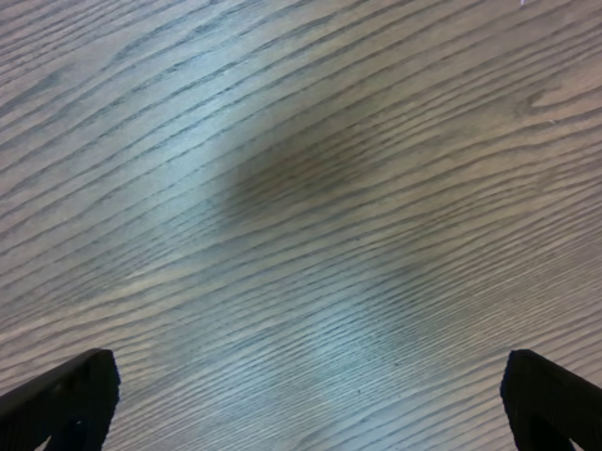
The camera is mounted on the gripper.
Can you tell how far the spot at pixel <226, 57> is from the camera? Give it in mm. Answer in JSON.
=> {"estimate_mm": 220}
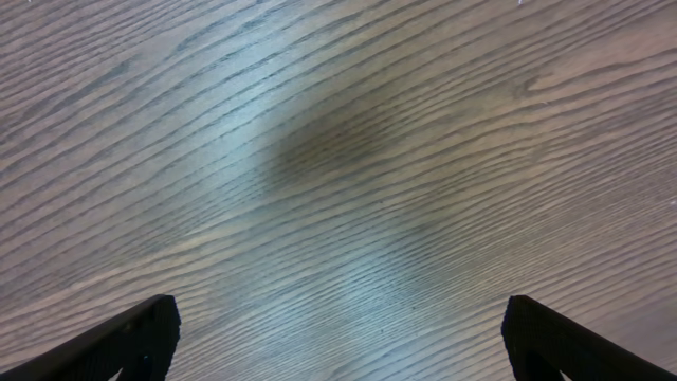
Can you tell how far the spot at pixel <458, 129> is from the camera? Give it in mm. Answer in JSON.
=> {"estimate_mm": 246}
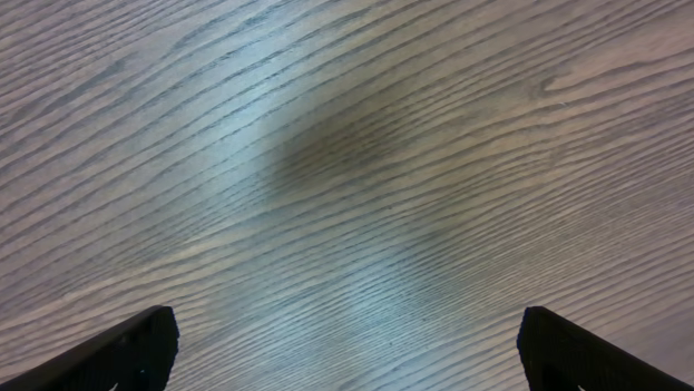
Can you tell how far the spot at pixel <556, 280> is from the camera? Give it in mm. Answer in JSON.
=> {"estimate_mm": 290}
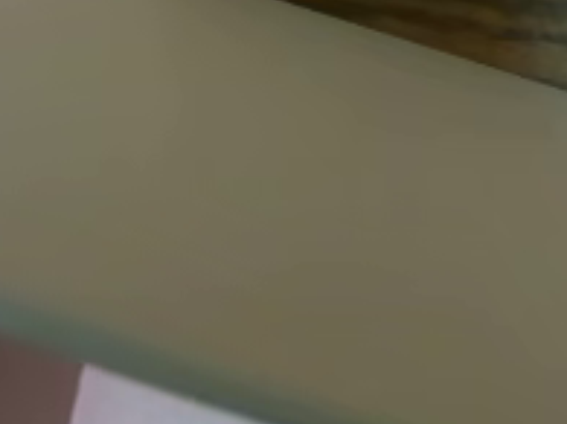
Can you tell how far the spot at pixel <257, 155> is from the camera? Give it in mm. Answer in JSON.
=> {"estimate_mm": 73}
